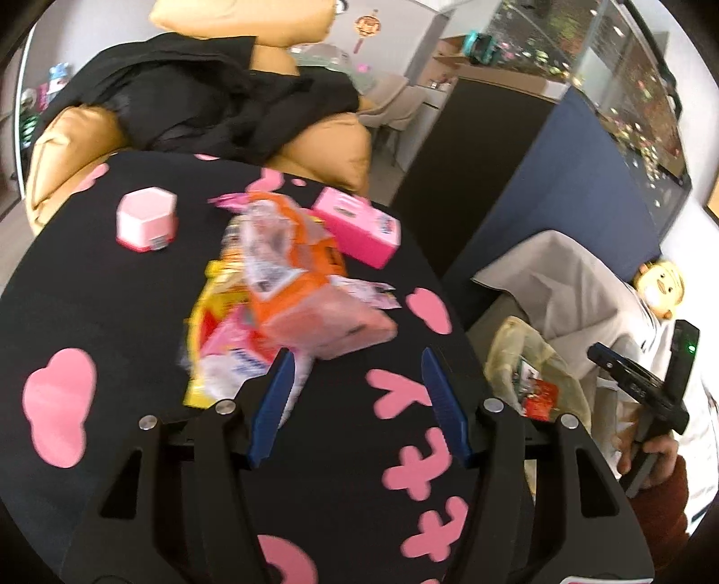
Measure the surface at [349, 86] to the surface at [387, 450], straight line. Answer in inches. Answer in a sentence.
Answer: In the real scene, the surface at [349, 86] and the surface at [387, 450] are separated by 24.2 in, point to point.
How far is the surface at [314, 509] from where the picture was taken, in inches? Answer in a sentence.
Answer: The distance from the camera to the surface at [314, 509] is 5.3 in.
Report the depth value at the surface at [399, 295]. Answer in inches. Answer in a sentence.
Answer: The estimated depth of the surface at [399, 295] from the camera is 13.3 in.
The surface at [387, 450] vs the surface at [266, 88]: is the first one nearer the camera? Yes or no?
Answer: Yes.
Using depth, how far is the surface at [266, 88] from the surface at [221, 235], in inches? Answer in a sentence.
Answer: Taking depth into account, the surface at [266, 88] and the surface at [221, 235] are 18.9 in apart.
Please compute the straight-line distance between the surface at [314, 509] and the surface at [399, 295]. Answer in inches. Answer in a sentence.
Answer: Measured point to point, the surface at [314, 509] and the surface at [399, 295] are 10.1 in apart.
Estimate the camera's range to the surface at [280, 203]. Answer in inches. Answer in a sentence.
Answer: From the look of it, the surface at [280, 203] is 9.2 in from the camera.
